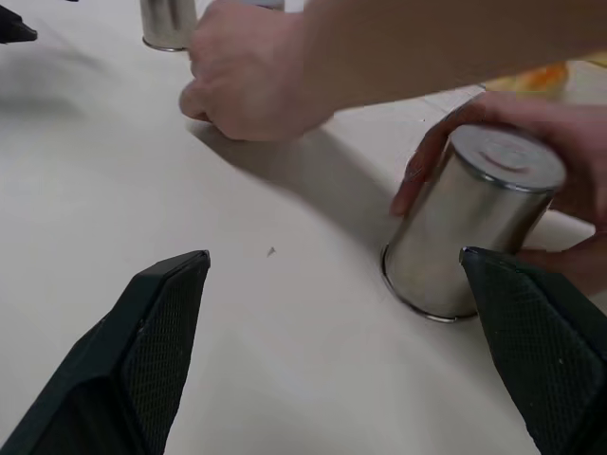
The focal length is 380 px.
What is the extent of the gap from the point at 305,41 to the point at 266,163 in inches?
3.91

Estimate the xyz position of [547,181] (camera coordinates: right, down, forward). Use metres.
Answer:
(0.094, -0.017, 0.139)

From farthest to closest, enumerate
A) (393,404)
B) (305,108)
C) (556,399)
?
(305,108) > (393,404) > (556,399)

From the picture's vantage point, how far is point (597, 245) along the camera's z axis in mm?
149

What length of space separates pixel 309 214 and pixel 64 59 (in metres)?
0.265

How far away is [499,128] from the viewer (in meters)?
0.161

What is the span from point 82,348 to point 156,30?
0.361 meters

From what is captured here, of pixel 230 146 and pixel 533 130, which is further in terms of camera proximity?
pixel 230 146

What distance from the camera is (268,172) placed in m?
0.246

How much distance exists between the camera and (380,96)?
16.5 centimetres

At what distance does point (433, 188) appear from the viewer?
162 mm

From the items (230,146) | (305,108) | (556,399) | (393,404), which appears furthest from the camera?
(230,146)

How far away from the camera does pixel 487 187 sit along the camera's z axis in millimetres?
140

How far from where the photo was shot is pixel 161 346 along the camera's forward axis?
7.0 centimetres

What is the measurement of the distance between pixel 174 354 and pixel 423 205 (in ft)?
0.421

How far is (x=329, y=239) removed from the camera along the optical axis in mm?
212

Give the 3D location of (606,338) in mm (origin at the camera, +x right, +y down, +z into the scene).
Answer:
(50, 18, 61)

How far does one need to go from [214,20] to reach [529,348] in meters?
0.235

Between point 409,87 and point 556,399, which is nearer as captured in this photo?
point 556,399

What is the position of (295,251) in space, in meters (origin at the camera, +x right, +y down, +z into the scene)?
(-0.002, 0.013, 0.202)

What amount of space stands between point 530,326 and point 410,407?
0.091m

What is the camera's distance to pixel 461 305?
0.580 feet

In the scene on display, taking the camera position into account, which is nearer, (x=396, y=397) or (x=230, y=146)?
(x=396, y=397)
